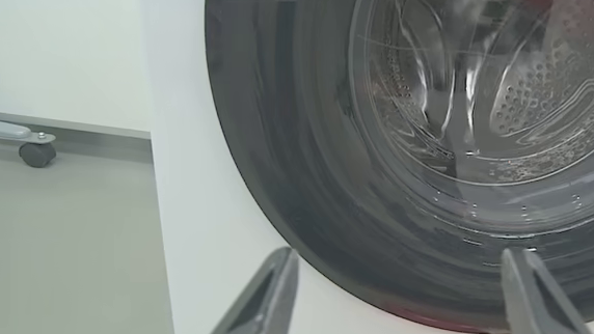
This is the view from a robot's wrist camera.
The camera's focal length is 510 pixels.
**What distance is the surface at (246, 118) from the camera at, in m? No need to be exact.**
About 0.40 meters

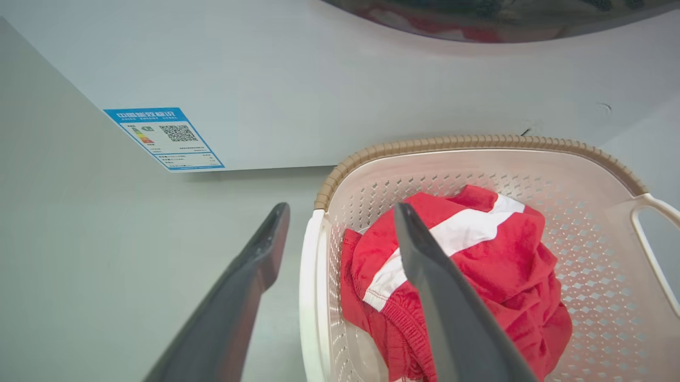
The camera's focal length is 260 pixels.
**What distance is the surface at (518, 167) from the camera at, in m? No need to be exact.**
About 0.24 meters

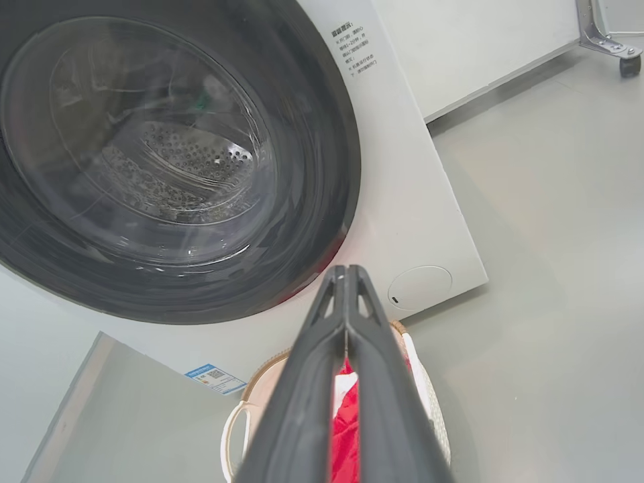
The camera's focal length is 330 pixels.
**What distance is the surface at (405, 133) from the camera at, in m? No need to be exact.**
About 0.39 meters

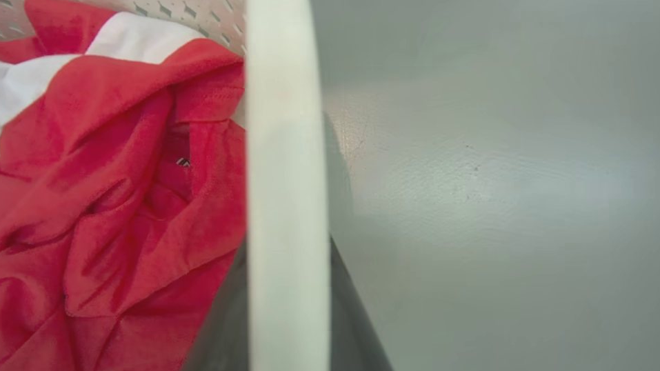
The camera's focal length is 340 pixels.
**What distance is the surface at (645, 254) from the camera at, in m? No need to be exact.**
About 0.18 meters

